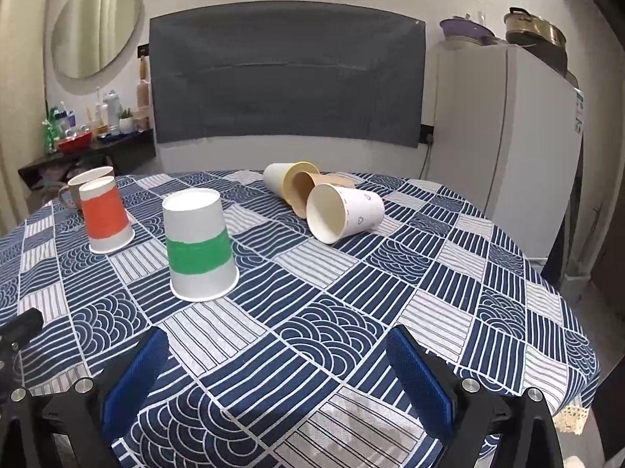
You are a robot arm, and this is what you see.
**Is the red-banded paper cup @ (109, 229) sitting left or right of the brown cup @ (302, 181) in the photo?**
Left

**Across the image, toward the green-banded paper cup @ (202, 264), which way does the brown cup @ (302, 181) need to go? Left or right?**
Left

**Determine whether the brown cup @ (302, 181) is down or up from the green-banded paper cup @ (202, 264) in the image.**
Up

